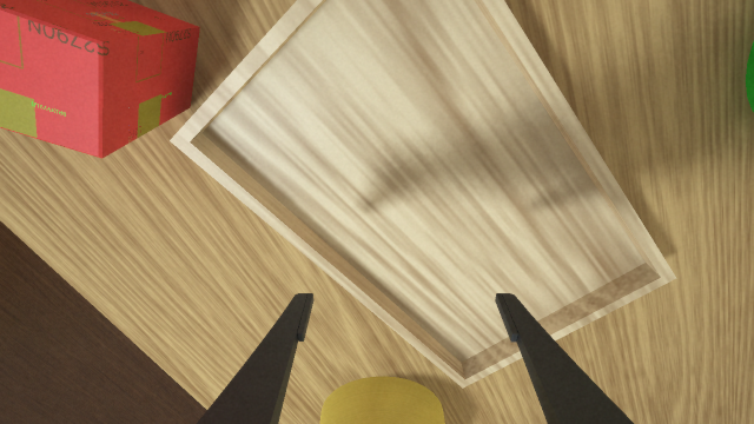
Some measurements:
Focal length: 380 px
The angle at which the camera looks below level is 61°.
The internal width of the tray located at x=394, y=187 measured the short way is 0.127 m.
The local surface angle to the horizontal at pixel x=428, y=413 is 90°.
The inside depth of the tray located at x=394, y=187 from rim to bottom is 0.013 m.
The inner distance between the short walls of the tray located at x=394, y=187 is 0.212 m.
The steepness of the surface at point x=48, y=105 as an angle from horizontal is 0°.
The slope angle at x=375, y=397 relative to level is 90°.
